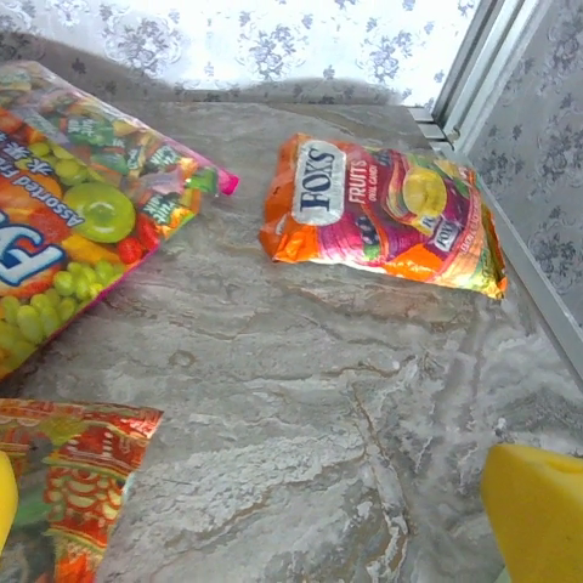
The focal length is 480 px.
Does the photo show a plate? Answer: no
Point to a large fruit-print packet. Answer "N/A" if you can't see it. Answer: (0, 231)
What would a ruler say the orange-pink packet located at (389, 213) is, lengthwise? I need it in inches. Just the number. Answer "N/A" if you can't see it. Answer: 6.2
